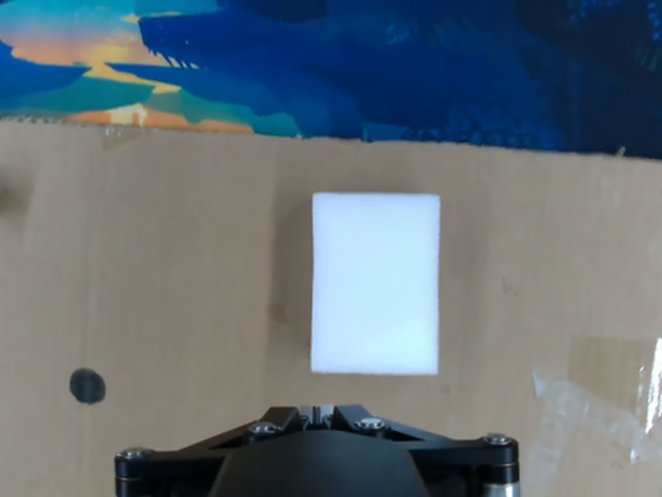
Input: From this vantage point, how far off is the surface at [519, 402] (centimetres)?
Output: 37.6 cm
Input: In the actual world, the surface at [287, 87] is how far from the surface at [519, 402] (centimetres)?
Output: 23.4 cm
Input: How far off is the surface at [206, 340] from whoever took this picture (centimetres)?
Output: 37.3 cm
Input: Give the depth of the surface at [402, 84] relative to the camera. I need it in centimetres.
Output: 37.1 cm
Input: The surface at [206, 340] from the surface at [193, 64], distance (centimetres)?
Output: 16.5 cm
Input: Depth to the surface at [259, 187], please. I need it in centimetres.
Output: 37.0 cm
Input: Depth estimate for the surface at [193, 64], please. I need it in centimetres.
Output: 37.1 cm
